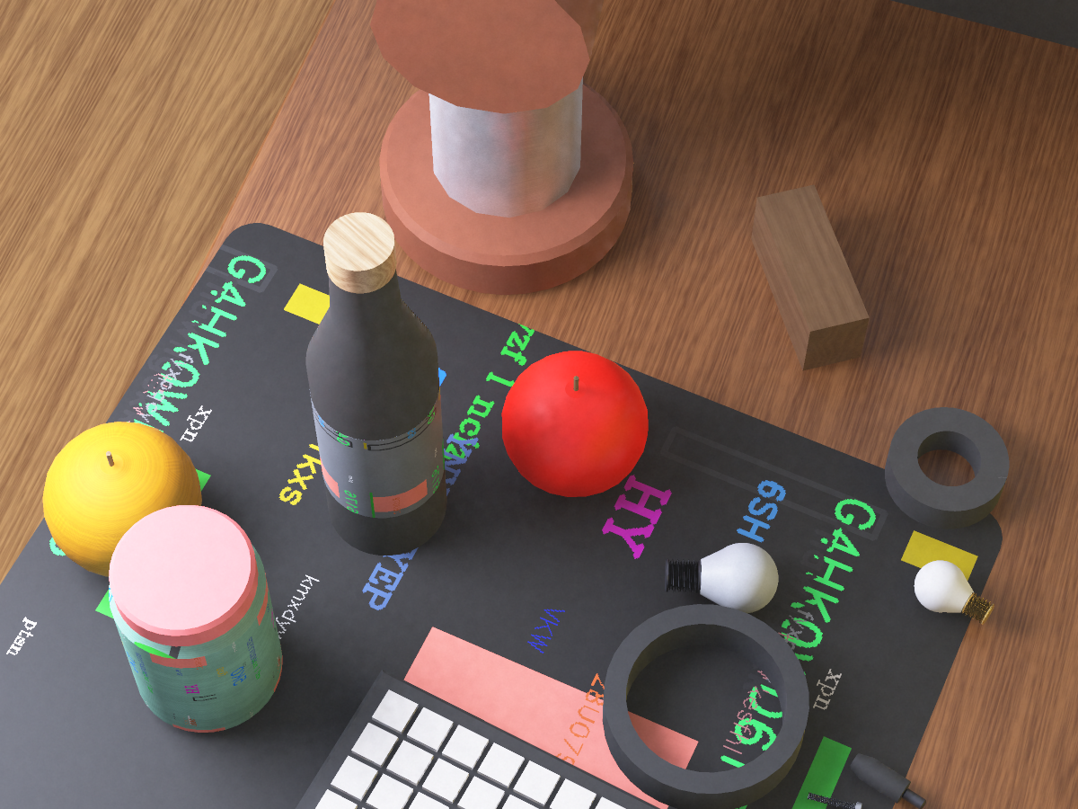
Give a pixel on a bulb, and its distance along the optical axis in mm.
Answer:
[728, 577], 1141 mm

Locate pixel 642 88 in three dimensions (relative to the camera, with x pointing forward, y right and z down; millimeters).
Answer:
(1333, 58, -178)

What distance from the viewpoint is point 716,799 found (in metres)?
1.10

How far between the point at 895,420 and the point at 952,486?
0.06m

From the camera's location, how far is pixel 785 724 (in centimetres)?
110.9

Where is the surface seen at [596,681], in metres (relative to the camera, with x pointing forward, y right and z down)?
(1.146, 0.028, 0.134)

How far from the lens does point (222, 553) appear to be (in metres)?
1.06

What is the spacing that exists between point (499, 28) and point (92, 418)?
1139mm

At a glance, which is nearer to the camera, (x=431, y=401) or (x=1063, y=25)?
(x=431, y=401)

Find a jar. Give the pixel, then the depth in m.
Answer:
[195, 617], 1.042 m

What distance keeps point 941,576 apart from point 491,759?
0.772ft

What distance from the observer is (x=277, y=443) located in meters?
1.21

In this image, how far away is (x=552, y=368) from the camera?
1.16 meters

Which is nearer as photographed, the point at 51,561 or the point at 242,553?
the point at 242,553

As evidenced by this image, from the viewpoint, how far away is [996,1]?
4.390ft

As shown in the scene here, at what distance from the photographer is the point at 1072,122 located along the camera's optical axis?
132.1 cm

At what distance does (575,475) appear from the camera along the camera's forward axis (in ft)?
3.79

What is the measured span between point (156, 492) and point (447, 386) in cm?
17.8
